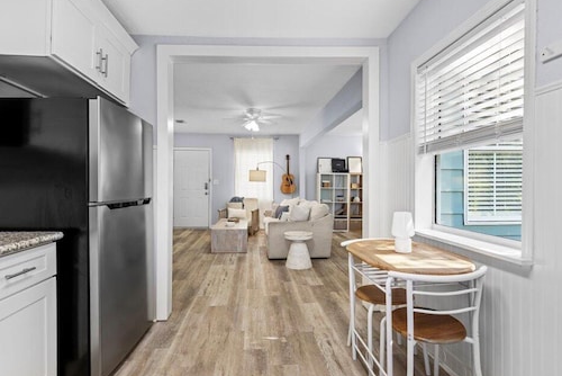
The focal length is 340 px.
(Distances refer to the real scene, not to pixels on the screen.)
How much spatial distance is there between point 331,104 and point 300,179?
3602 millimetres

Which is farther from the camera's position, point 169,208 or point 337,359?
point 169,208

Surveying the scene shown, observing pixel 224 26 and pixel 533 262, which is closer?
pixel 533 262

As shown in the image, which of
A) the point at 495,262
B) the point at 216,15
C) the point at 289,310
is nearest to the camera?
the point at 495,262

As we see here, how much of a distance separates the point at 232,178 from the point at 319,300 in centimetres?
583

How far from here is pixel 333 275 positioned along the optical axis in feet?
14.4

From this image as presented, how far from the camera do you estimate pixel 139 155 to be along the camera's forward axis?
241 centimetres

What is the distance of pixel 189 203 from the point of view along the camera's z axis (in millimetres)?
8734

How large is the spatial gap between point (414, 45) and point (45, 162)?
8.36ft

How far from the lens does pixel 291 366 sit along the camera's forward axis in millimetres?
2121

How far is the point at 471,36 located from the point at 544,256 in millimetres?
1222

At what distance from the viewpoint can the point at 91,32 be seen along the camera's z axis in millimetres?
2212

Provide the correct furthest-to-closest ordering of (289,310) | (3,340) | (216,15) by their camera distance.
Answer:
(289,310) → (216,15) → (3,340)

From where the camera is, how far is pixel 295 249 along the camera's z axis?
4.75 meters

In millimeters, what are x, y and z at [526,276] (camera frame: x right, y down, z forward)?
(1047, 380, 1480)

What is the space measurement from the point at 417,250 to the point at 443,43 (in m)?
1.28

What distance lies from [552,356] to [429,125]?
1544mm

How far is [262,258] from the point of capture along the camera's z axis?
533cm

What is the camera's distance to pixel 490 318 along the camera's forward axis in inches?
67.0

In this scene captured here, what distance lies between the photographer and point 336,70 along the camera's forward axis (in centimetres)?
412

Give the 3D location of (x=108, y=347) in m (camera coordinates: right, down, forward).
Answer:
(-1.01, 0.93, 1.91)

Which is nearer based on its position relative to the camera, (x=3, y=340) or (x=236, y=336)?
(x=3, y=340)

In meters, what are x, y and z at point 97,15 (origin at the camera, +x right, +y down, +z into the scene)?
(-1.21, -1.13, 2.27)
